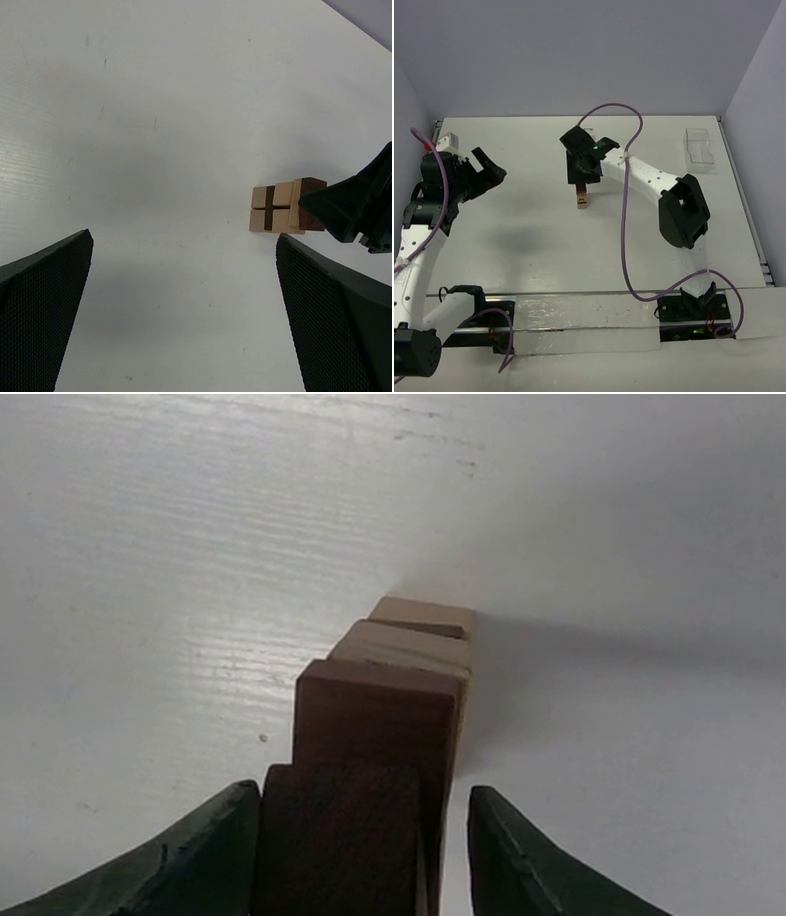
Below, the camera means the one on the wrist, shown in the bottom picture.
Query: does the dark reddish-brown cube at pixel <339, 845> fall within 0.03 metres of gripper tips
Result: Yes.
